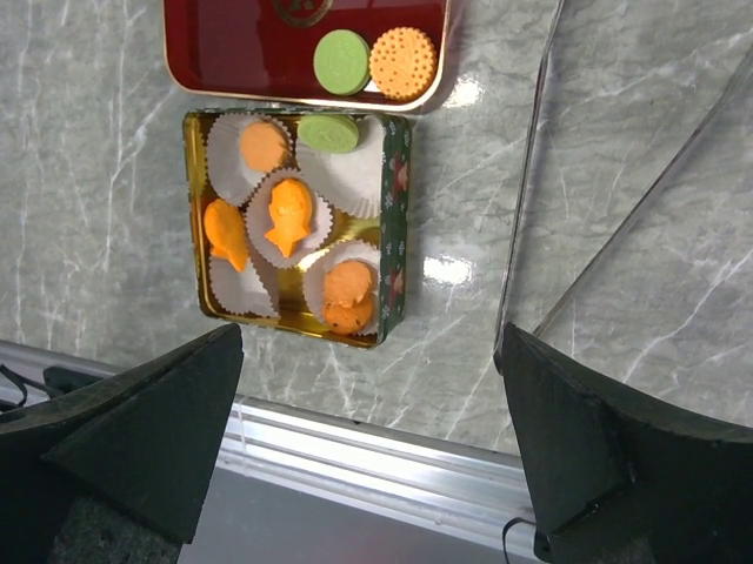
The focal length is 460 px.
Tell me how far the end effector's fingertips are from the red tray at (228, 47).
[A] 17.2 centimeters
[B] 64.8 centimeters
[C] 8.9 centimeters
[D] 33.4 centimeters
[D]
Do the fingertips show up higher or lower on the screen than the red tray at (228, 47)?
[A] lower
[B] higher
[A]
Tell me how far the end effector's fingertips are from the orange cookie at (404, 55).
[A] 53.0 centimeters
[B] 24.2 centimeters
[B]
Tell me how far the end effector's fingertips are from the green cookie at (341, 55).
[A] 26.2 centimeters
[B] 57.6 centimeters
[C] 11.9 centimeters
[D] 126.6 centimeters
[A]
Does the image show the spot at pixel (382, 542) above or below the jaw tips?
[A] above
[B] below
[B]
